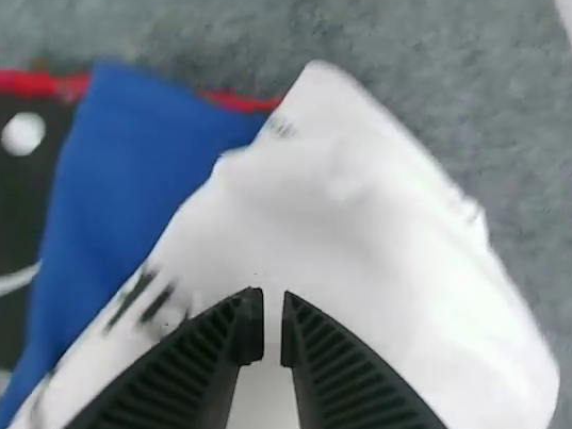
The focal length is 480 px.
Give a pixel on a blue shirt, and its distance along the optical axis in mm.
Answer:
[108, 181], 126 mm

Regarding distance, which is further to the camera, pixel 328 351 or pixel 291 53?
pixel 291 53

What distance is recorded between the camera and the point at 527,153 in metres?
0.257

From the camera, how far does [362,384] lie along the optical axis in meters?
0.094

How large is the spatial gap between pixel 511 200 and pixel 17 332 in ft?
0.751

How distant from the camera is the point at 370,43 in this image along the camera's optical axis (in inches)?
9.50

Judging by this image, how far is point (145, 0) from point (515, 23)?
197 mm

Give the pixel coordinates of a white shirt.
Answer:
(373, 213)

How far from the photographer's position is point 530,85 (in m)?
0.264

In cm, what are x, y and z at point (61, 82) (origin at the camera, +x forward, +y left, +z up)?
(15.8, 7.2, 4.3)

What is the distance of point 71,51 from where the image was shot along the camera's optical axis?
0.659 ft

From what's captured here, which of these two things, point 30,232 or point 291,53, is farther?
point 291,53

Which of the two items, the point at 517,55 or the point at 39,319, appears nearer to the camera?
the point at 39,319

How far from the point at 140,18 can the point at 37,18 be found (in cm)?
4.0

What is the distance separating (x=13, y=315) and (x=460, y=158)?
20.7 centimetres

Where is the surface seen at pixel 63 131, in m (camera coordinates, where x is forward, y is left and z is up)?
(0.144, 0.065, 0.024)

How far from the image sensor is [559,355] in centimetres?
24.7

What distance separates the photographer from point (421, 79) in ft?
0.809

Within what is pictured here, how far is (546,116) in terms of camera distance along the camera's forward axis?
0.264 metres
